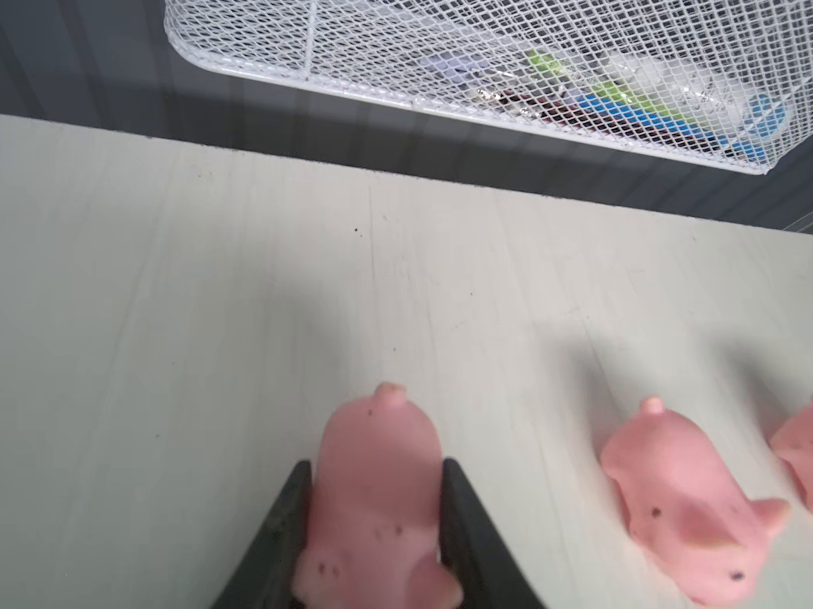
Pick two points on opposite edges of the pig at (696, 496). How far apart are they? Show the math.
True size ≈ 3.3 cm
Opposite edges: (648, 554), (724, 464)
Size in the image = √((724 - 648)² + (554 - 464)²) = 118 px
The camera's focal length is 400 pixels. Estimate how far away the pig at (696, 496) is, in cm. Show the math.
Depth = focal length × true size / size in the image = 400 × 3.3 / 118 = 11.2 cm
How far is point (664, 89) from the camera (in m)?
0.262
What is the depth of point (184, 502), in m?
0.101
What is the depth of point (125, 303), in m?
0.125
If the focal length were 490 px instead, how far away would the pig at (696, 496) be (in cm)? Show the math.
Depth = focal length × true size / size in the image = 490 × 3.3 / 118 = 13.7 cm
